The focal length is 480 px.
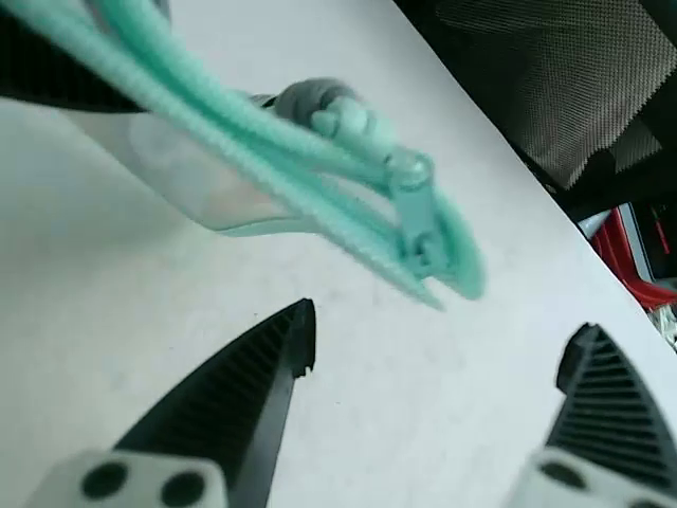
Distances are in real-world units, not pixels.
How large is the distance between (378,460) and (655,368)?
0.352 m

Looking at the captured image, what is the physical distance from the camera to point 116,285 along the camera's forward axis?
0.263 metres

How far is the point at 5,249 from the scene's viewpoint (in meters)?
0.242

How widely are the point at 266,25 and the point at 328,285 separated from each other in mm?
236

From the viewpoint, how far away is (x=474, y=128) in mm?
503

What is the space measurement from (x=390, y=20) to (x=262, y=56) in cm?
18.2

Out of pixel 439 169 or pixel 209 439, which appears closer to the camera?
pixel 209 439

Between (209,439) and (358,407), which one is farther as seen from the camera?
(358,407)

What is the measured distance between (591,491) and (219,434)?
6.1 centimetres

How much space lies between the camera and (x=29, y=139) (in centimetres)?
27.1

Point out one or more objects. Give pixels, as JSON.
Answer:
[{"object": "zip slider", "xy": [415, 201]}]

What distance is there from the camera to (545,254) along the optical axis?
0.477m

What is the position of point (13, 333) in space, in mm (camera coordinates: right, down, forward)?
(-163, 38, 230)

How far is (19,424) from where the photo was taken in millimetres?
217

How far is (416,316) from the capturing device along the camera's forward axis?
1.194 ft

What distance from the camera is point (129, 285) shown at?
26.7 cm

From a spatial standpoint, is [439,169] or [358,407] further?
[439,169]

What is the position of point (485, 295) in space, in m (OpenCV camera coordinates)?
(0.115, 0.036, 0.411)
